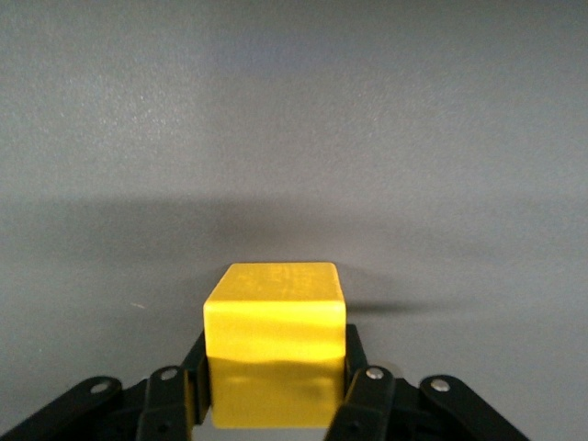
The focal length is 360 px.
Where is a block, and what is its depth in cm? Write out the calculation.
Location: (274, 316)
Endpoints: (206, 345), (344, 345)
Apparent span = 344 - 206 = 138 px
Physical span ≈ 4.9 cm
Distance = focal length * physical span / apparent span = 360 * 4.9 / 138 = 12.8 cm
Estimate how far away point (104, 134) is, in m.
0.15
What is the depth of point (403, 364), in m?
0.17
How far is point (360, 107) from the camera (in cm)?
15.3
